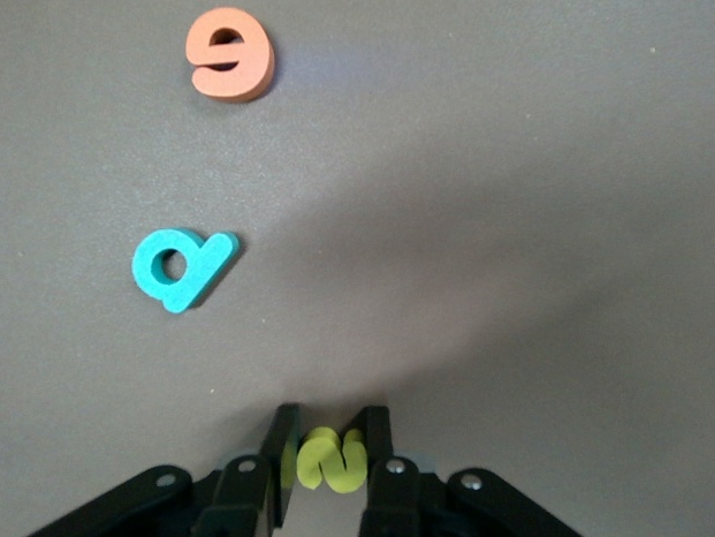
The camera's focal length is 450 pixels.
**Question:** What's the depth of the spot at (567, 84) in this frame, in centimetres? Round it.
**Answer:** 14 centimetres.

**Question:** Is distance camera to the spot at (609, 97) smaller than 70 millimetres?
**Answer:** Nope.

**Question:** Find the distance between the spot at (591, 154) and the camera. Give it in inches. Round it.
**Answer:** 6 inches.

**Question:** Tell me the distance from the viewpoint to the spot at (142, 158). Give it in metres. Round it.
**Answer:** 0.15 metres.

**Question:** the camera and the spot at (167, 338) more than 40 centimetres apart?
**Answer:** Nope.

